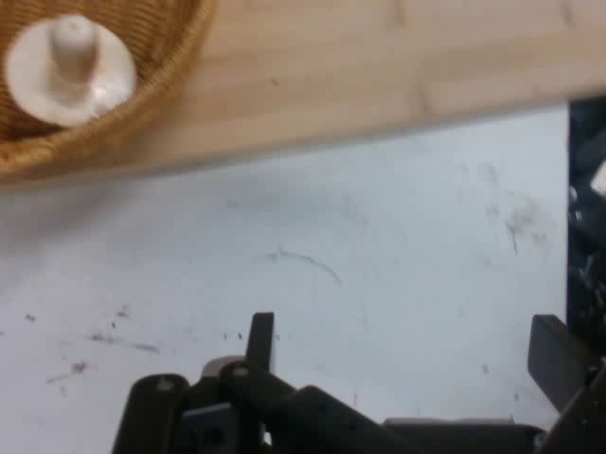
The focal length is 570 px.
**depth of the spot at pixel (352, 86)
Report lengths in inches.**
16.2

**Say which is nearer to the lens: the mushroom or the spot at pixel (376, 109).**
mushroom

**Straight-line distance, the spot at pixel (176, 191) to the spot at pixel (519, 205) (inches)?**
9.4

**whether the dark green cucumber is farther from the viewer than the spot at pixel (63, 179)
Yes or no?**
Can't see any dark green cucumber

